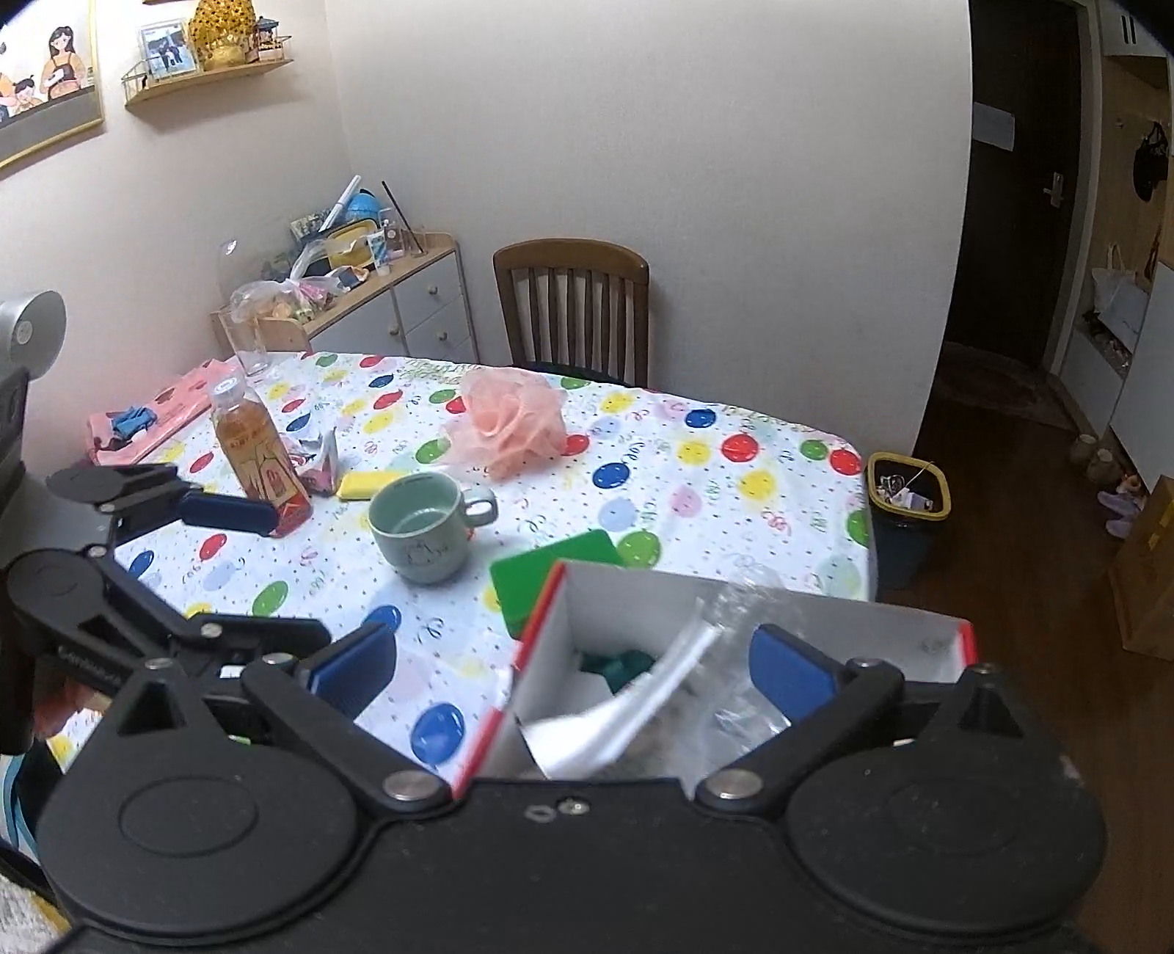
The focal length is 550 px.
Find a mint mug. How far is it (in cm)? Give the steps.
Pixel: (425, 501)
Edges: (392, 566), (455, 481)
Span in pixels = √((455 - 392)² + (566 - 481)²) = 106 px
Real span ≈ 9.5 cm
Depth = focal length × real span / span in pixels = 550 × 9.5 / 106 = 49.3 cm
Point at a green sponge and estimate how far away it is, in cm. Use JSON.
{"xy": [519, 577], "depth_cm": 44.9}
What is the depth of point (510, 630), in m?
0.427
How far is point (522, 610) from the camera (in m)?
0.424
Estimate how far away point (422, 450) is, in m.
0.657
